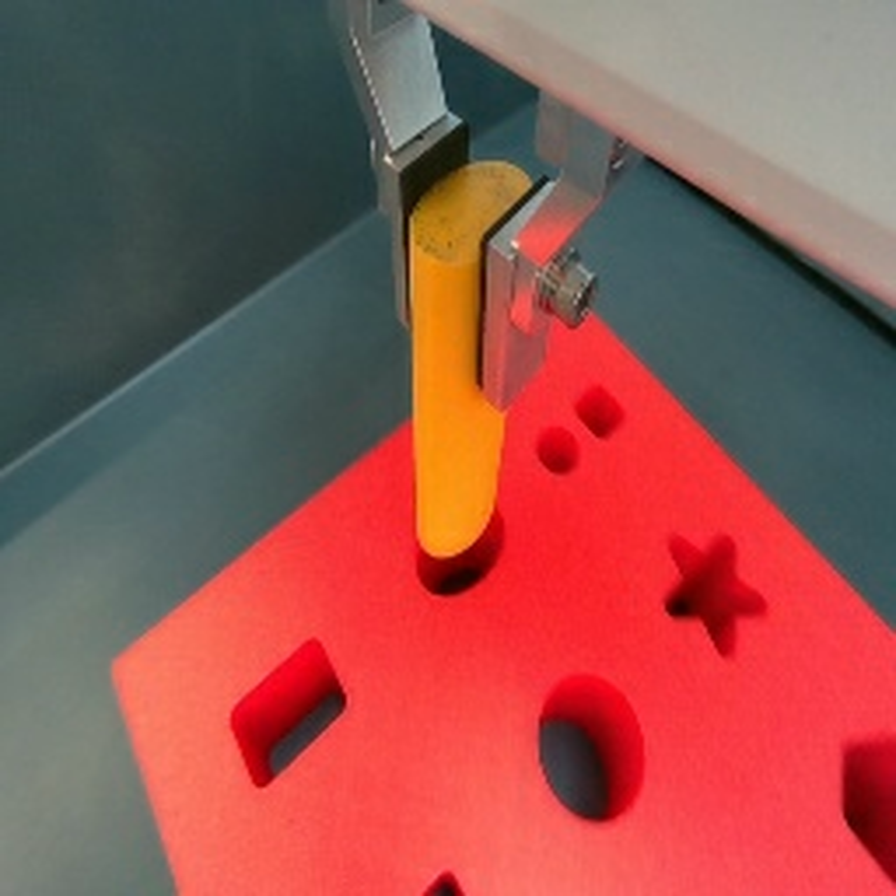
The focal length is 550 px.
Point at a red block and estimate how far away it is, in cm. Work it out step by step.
Location: (733, 694)
Endpoints: (176, 609), (869, 609)
Span in pixels = 869 − 176 = 693 px
Physical span ≈ 25.4 cm
Depth = focal length × physical span ÷ span in pixels = 550 × 25.4 ÷ 693 = 20.2 cm
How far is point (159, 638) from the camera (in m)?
0.196
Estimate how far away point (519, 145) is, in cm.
40.2
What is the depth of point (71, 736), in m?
0.228
